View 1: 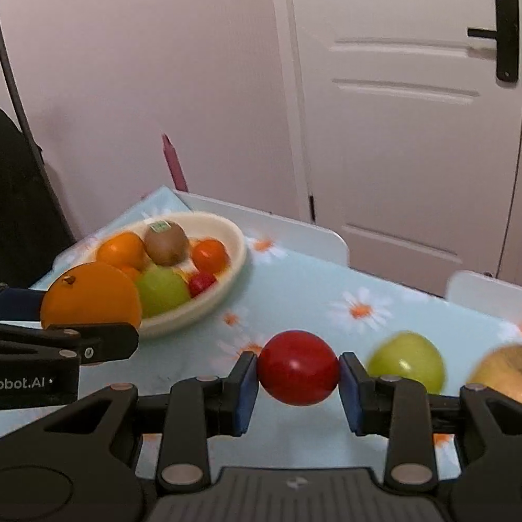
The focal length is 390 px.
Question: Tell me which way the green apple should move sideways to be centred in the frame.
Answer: Left

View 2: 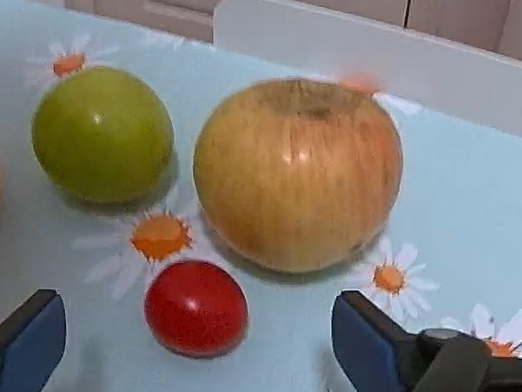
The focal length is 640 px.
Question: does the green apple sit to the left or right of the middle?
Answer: Left

